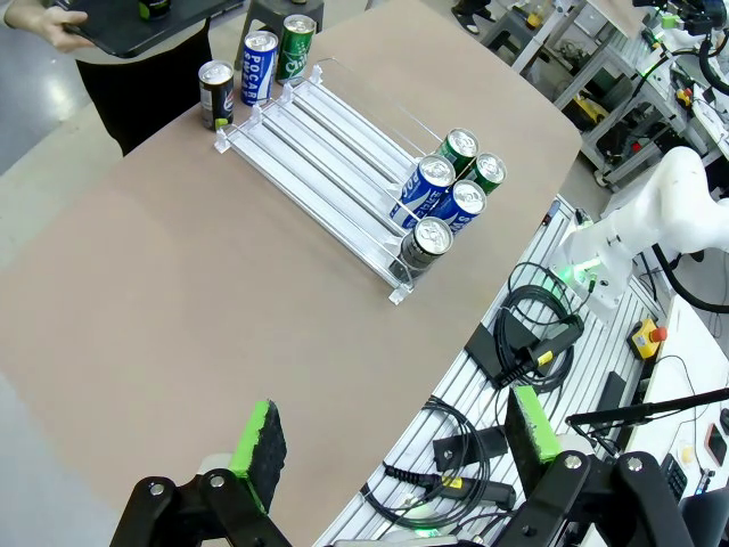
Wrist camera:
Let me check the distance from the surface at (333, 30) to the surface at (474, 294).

61.8 centimetres

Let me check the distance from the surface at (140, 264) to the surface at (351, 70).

53.3 centimetres

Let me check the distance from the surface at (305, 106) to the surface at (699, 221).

73.8 centimetres

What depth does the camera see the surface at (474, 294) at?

65.4 centimetres

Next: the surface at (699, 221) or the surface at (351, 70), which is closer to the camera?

the surface at (699, 221)

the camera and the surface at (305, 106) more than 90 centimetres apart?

nope

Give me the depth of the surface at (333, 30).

77.1 centimetres

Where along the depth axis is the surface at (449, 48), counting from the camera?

86.0 centimetres

